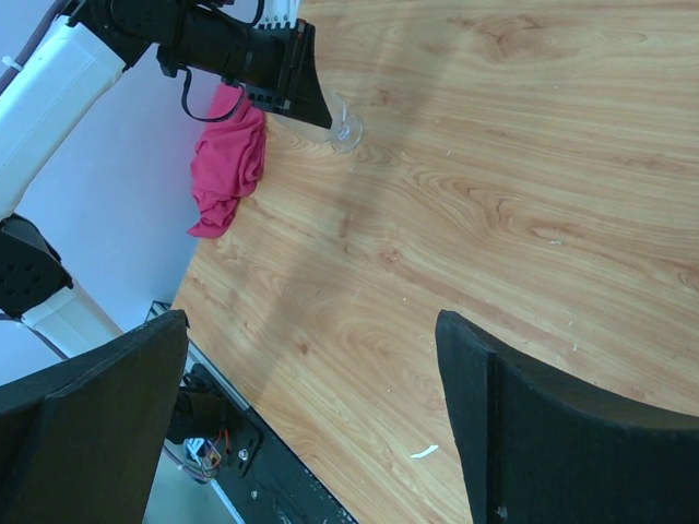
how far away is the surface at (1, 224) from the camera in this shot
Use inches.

around 15.6 inches

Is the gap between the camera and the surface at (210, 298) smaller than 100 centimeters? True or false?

true

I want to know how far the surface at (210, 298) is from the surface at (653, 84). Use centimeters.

around 65.3 centimeters

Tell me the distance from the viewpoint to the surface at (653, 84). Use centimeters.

around 42.2 centimeters

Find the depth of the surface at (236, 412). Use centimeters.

around 66.0 centimeters

